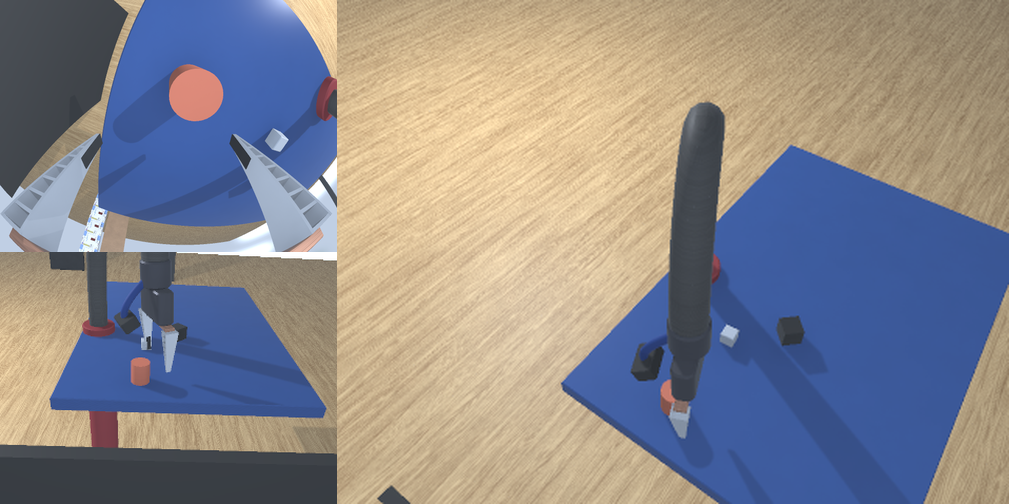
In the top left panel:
| measured depth of the cylinder at <194, 93> | 3.6 inches. |
| 3D dist the cube at <276, 140> to the cylinder at <194, 93> | 6.1 inches. |
| lens-to-cube at <276, 140> distance | 5.8 inches. |
| farther target (the spot at <242, 84>, the spot at <188, 24>) | The spot at <242, 84>. |
